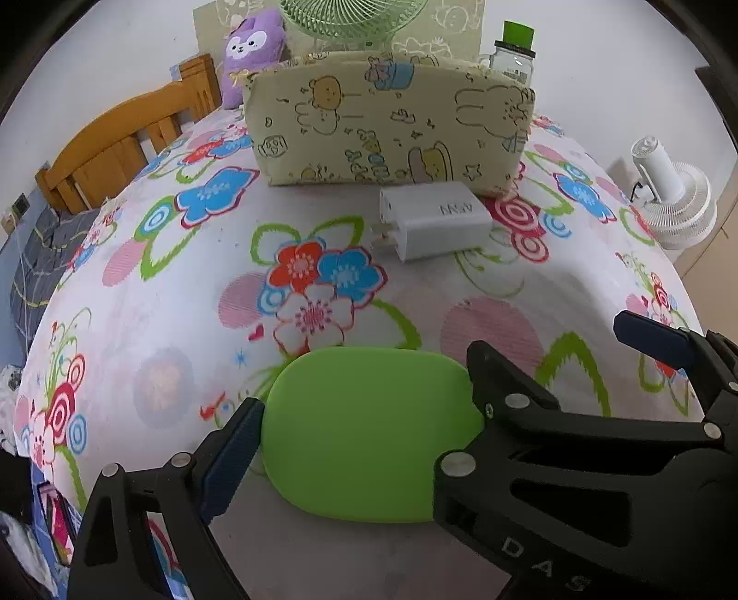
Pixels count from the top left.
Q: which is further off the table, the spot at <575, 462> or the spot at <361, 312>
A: The one that's higher is the spot at <575, 462>.
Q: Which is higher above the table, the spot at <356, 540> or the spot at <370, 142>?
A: Of the spot at <356, 540> and the spot at <370, 142>, the spot at <370, 142> is higher.
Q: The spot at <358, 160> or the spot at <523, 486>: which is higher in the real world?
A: The one that's higher is the spot at <523, 486>.
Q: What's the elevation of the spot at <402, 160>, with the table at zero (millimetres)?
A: Relative to the table, the height of the spot at <402, 160> is 28 mm.
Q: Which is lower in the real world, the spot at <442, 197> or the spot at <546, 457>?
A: The one that's lower is the spot at <442, 197>.
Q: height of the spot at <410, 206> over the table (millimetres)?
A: Relative to the table, the height of the spot at <410, 206> is 26 mm.
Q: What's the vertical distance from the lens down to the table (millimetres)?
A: The lens's height over the table is 120 mm.
